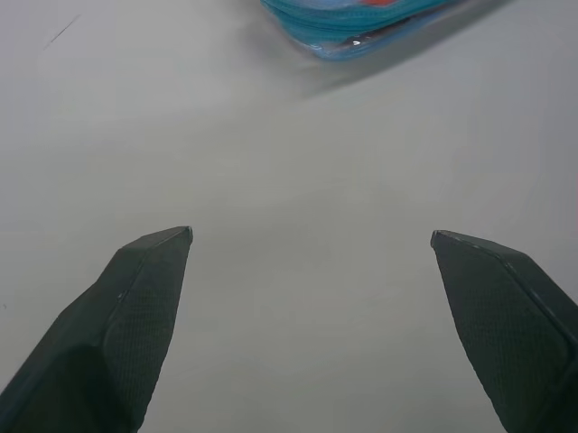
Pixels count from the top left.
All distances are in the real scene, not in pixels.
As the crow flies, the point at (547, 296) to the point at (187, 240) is 3 inches.
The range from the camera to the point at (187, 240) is 4 inches.
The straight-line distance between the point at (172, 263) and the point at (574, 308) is 3 inches.
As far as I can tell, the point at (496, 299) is 3 inches from the camera.
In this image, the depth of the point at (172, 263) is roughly 3 inches.
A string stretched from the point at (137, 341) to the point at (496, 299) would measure 3 inches.
